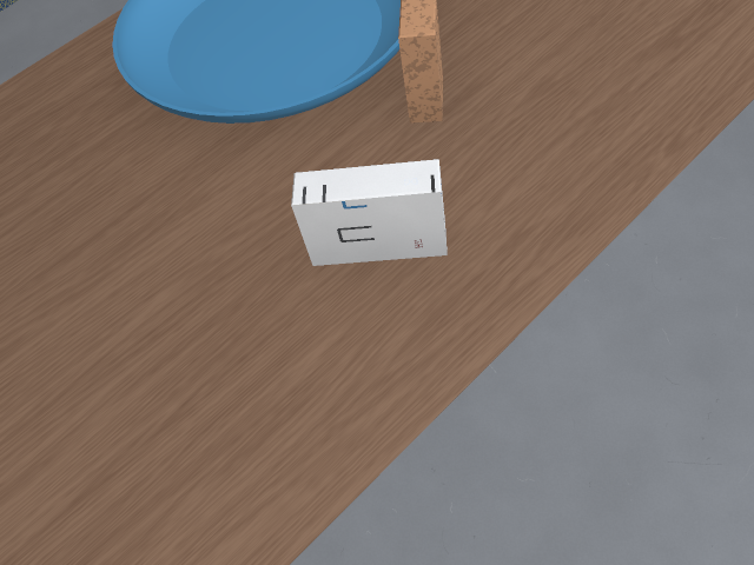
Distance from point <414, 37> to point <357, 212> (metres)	0.103 m
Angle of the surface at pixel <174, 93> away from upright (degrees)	65 deg
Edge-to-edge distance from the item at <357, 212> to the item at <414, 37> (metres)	0.076 m
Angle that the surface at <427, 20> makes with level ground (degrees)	1 deg
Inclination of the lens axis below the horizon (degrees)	55 deg
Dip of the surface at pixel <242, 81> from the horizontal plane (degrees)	0 deg
